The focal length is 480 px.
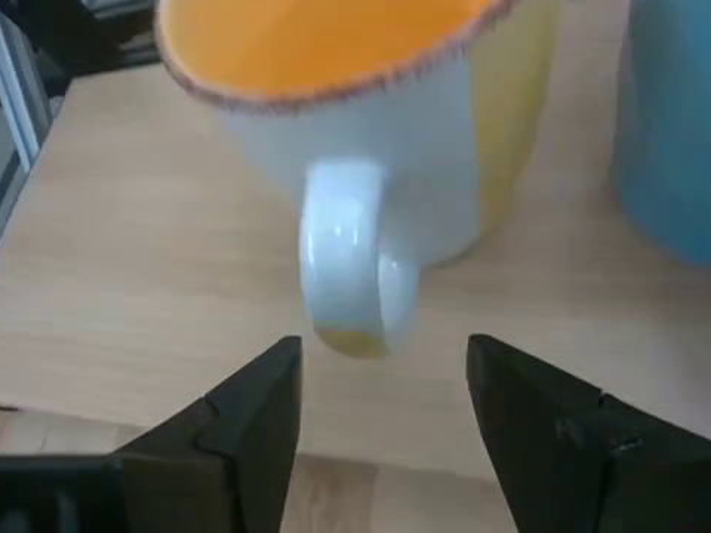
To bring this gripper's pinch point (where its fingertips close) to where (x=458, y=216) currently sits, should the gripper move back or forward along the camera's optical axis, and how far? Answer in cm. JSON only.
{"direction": "forward", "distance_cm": 2.8}

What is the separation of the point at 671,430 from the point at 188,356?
0.163 metres

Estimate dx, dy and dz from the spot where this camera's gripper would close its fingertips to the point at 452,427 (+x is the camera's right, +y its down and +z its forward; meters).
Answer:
(0.023, 0.031, 0.041)

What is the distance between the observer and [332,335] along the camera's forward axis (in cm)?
11.4

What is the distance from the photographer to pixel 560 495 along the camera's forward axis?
0.231ft

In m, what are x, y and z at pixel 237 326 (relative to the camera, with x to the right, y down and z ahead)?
(-0.046, 0.023, 0.185)

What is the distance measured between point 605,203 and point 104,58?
311 millimetres

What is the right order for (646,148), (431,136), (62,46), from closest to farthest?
(431,136) → (646,148) → (62,46)

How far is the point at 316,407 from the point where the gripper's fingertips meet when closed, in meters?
0.065

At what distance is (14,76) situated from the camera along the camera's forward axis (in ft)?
0.924

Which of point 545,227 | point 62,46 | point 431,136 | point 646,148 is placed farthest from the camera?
point 62,46

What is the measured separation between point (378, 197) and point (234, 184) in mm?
129

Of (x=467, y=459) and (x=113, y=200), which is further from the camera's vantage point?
(x=113, y=200)

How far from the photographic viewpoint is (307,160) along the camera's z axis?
0.343 ft

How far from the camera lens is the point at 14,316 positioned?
0.728ft

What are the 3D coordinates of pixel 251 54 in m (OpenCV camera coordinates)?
(-0.029, -0.060, 0.133)

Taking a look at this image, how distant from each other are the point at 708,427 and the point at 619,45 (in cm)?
15.1

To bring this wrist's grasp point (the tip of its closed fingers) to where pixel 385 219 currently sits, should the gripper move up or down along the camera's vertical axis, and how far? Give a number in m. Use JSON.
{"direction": "up", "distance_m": 0.031}

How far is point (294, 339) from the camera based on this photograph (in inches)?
4.05

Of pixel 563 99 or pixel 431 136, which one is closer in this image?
pixel 431 136

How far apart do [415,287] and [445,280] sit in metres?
0.014

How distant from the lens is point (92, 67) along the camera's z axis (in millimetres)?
302

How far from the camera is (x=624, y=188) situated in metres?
0.170

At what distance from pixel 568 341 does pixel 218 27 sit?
0.462ft

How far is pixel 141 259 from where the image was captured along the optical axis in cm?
21.5

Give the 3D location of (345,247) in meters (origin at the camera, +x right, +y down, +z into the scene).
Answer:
(-0.002, -0.004, 0.100)

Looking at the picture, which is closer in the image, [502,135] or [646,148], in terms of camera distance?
[502,135]
